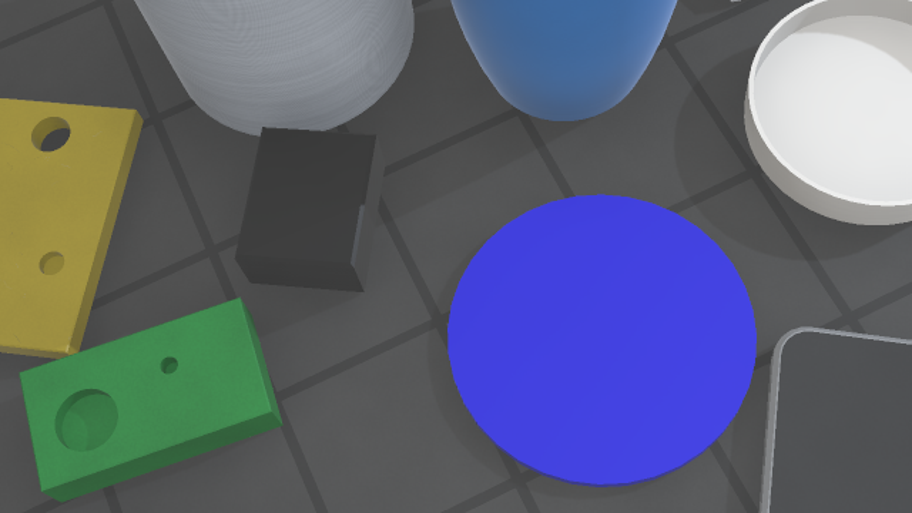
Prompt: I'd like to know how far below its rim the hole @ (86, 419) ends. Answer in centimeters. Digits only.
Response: 0.6

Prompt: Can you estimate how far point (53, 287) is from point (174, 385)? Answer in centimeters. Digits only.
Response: 5.9

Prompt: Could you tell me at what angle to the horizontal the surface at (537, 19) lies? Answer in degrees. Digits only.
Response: 88

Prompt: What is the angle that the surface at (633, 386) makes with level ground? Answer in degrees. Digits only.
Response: 0

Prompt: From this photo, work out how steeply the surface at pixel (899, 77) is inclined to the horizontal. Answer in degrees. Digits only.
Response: 0

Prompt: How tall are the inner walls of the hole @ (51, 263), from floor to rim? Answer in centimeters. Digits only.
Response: 0.4

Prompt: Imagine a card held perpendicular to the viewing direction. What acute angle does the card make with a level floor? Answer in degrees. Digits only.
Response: 24

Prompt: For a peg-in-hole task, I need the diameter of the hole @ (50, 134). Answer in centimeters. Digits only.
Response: 1.4

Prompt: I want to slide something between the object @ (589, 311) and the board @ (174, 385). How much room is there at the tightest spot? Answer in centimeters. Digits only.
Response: 5.4

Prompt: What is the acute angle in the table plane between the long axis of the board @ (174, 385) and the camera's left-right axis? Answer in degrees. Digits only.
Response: 18

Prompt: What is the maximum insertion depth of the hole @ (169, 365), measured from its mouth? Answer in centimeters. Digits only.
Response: 0.5

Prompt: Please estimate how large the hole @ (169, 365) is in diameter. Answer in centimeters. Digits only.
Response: 0.6

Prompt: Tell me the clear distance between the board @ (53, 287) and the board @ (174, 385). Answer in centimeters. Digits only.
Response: 0.5

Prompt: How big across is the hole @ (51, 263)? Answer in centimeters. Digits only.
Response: 0.8

